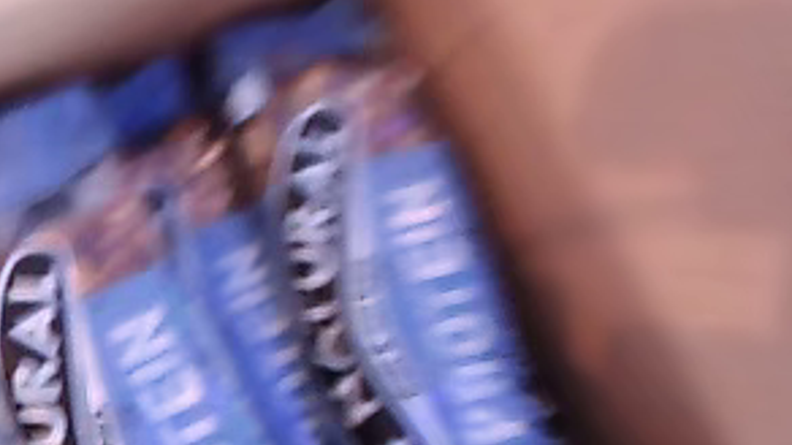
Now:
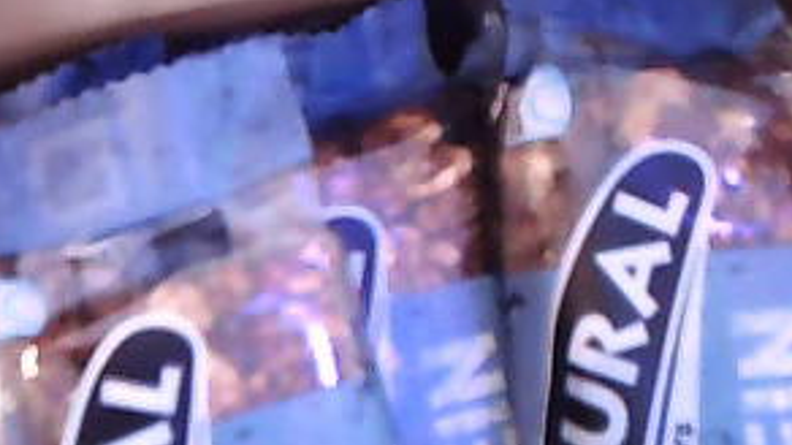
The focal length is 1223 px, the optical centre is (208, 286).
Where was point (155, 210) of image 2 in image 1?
[25, 193]
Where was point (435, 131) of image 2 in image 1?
[199, 133]
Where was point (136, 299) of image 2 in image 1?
[21, 241]
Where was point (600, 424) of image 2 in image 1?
[314, 270]
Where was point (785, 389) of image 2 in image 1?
[420, 229]
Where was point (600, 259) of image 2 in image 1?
[294, 176]
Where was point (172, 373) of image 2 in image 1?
[49, 277]
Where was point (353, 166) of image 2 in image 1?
[151, 160]
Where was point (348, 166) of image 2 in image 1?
[148, 160]
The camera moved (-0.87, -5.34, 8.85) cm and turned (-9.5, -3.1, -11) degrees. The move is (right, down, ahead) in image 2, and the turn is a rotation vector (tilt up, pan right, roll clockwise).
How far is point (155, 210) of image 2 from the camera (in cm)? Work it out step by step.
Match in image 1: (25, 193)
Lens distortion: small
Without the rotation = (25, 193) rotated by (9.5, 3.1, 11) degrees = (129, -41)
Parallax in y = -41 - 210 = -251 px
Pixels from centre = -41 - 286 = -327 px
Depth = (focal length × move down - pixels from centre × move ahead) / parallax = (1223 × (-5.34) - (-327) × 8.85) / (-251) = (-6530.82 - (-2893.95)) / (-251) = -3636.87 / (-251) = 14.5 cm
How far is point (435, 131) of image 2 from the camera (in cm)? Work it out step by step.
Match in image 1: (199, 133)
Lens distortion: small
Without the rotation = (199, 133) rotated by (9.5, 3.1, 11) degrees = (316, -71)
Parallax in y = -71 - 131 = -202 px
Pixels from centre = -71 - 286 = -357 px
Depth = (focal length × move down - pixels from centre × move ahead) / parallax = (1223 × (-5.34) - (-357) × 8.85) / (-202) = (-6530.82 - (-3159.45)) / (-202) = -3371.37 / (-202) = 16.7 cm
